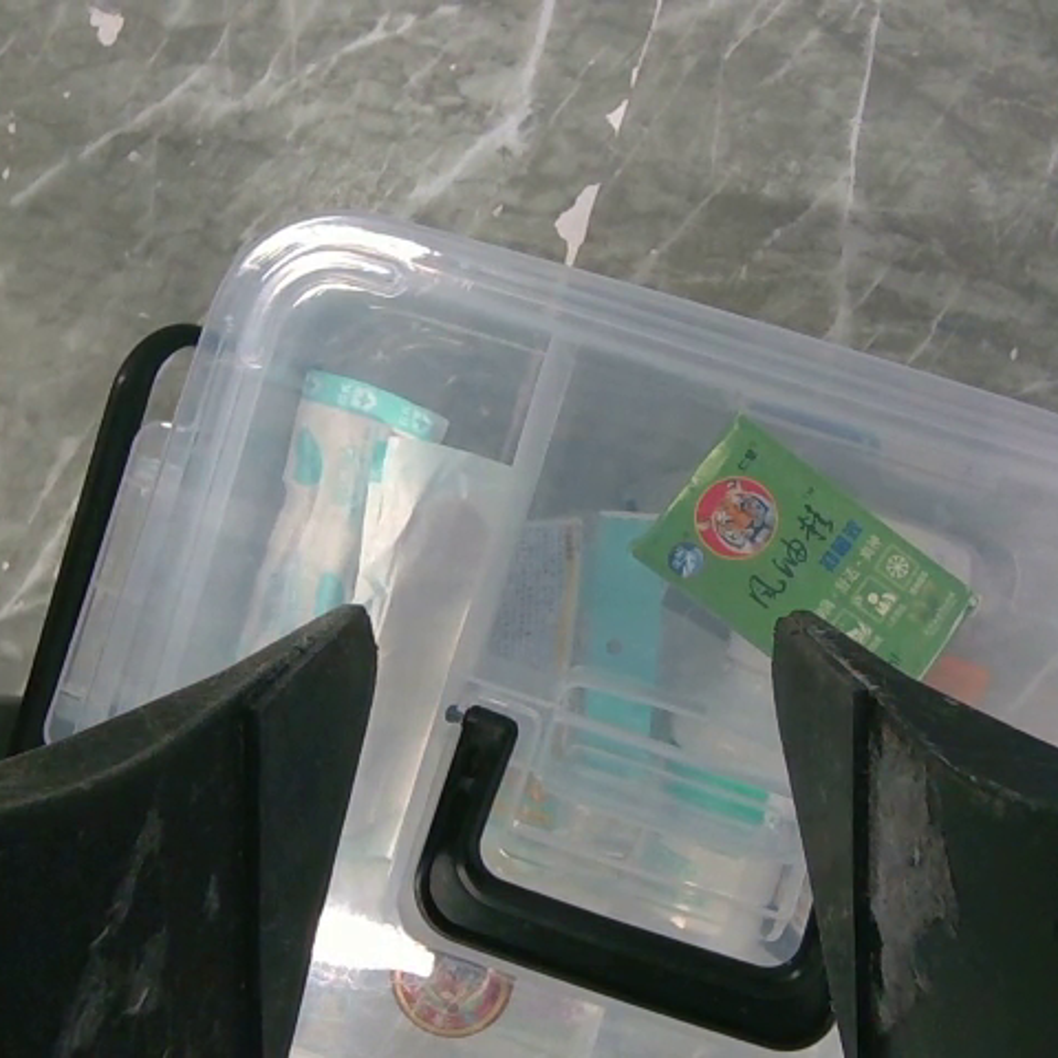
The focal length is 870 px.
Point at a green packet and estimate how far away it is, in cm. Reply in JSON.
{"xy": [807, 563], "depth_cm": 15.9}
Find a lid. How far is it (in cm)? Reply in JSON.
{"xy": [571, 662], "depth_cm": 16.1}
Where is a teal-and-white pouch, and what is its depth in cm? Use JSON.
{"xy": [336, 519], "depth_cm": 16.4}
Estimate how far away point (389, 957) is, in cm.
16.8
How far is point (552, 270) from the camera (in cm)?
15.8
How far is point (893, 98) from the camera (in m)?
0.28
